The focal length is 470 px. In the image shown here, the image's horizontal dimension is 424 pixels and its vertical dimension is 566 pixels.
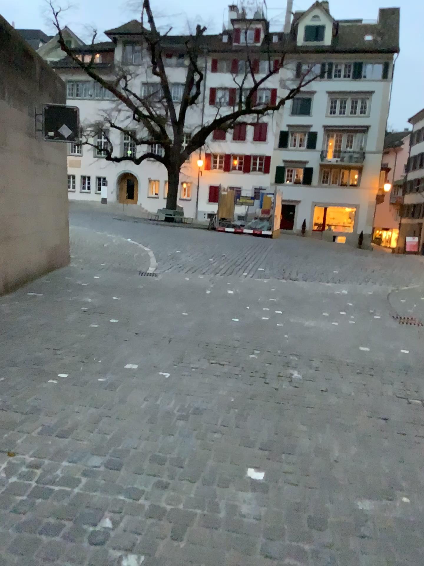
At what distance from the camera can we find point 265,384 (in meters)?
3.82

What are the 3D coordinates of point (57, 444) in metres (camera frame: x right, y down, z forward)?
(-0.83, 0.90, 2.52)

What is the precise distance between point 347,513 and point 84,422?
1.55 meters

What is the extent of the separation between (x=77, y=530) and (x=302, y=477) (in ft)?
3.88

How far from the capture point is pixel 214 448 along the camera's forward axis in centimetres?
267

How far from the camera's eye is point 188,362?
13.6 feet

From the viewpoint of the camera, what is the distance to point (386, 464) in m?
2.72

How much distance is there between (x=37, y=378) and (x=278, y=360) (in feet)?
7.21

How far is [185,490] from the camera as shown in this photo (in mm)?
2246

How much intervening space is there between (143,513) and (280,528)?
0.61 m

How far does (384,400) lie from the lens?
3.75 meters

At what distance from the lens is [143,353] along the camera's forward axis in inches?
167

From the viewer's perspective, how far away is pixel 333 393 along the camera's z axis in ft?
12.4

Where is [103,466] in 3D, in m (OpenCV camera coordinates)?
(-0.54, 0.96, 2.36)

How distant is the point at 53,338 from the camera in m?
4.41

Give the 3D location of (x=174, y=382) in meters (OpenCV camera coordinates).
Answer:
(-0.29, 0.83, 3.65)

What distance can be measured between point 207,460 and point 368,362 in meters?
2.70
